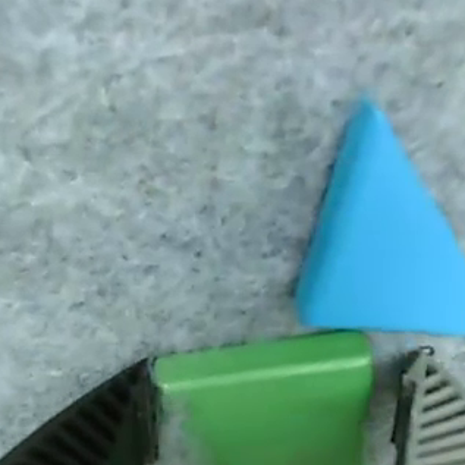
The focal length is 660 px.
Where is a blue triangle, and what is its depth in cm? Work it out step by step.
Location: (387, 267)
Edges: (298, 299), (442, 214)
Apparent span = √((442 - 298)² + (299 - 214)²) = 167 px
Physical span ≈ 2.3 cm
Distance from the camera = focal length · physical span / apparent span = 660 · 2.3 / 167 = 9.1 cm
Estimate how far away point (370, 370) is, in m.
0.108
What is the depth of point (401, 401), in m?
0.110
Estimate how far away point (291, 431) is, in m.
0.116
